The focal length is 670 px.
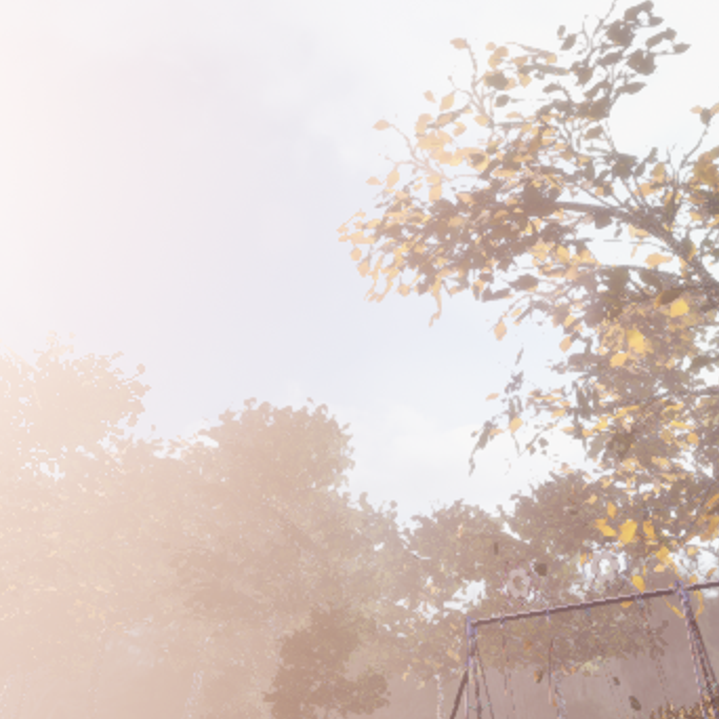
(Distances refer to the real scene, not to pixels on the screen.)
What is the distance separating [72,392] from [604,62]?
60.0 meters

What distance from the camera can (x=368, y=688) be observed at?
4225 cm

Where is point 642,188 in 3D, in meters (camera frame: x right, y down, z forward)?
(11.64, -7.08, 25.99)

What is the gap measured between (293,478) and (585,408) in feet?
126

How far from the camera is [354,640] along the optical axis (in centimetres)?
4225

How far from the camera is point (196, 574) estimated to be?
53.2 metres

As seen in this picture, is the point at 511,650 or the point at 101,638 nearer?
the point at 511,650

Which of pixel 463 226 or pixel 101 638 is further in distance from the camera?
pixel 101 638

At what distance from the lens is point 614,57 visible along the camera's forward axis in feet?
71.9

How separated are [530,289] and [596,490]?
22.8 m

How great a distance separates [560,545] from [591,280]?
3489 cm

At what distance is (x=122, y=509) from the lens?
66.1 m

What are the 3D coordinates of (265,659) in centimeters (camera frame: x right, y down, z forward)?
(-914, 2997, 7595)

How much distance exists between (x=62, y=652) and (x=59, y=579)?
70.0 ft

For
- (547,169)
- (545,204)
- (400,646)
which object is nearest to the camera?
(547,169)

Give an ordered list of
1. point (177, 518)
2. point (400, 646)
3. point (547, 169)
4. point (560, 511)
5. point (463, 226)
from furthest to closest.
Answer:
point (177, 518), point (400, 646), point (560, 511), point (463, 226), point (547, 169)

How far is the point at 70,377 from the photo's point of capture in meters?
67.8

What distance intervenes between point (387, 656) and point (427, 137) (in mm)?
51692

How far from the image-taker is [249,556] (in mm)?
54177

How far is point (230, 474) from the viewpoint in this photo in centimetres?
6093

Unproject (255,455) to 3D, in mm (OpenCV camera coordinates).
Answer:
(-8355, 7399, 58785)

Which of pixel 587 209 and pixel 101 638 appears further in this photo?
pixel 101 638

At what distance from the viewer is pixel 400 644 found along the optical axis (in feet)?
200
